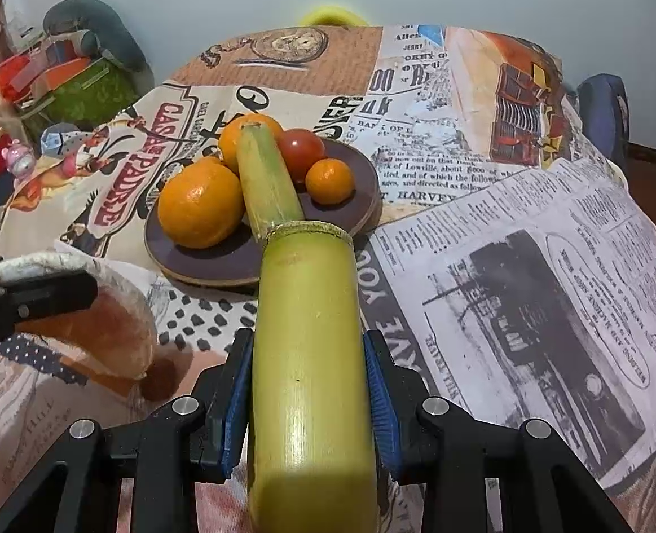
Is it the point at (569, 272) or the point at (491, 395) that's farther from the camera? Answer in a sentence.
Of the two, the point at (569, 272) and the point at (491, 395), the farther is the point at (569, 272).

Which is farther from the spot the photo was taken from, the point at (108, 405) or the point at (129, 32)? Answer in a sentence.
When the point at (108, 405) and the point at (129, 32) are compared by camera distance, the farther is the point at (129, 32).

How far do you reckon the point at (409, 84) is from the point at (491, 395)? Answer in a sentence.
The 3D distance between the point at (409, 84) and the point at (491, 395) comes to 393 mm.

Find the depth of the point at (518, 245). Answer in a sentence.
The point at (518, 245) sits 221 mm from the camera.

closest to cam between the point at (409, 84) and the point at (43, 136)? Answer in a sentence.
Of the point at (409, 84) and the point at (43, 136), the lower depth value goes to the point at (409, 84).

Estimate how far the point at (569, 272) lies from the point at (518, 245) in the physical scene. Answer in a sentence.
The 3D distance between the point at (518, 245) and the point at (569, 272) comes to 44 mm.

